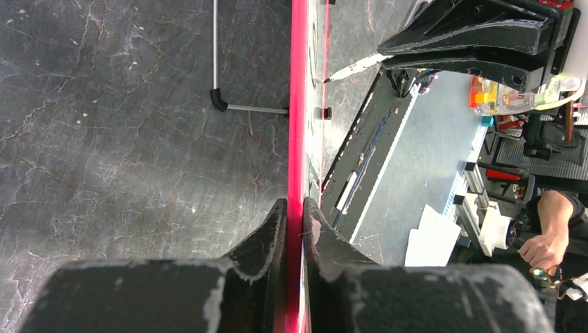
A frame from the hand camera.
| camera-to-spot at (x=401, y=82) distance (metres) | 0.557 |
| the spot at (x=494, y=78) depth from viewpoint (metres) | 0.241 |
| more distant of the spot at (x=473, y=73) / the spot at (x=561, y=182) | spot at (x=561, y=182) |
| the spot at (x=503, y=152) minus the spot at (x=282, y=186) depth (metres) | 3.208 |
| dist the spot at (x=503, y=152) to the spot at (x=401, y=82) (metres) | 3.811 |
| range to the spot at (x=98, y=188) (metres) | 0.254 |
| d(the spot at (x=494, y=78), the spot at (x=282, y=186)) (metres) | 0.258 |
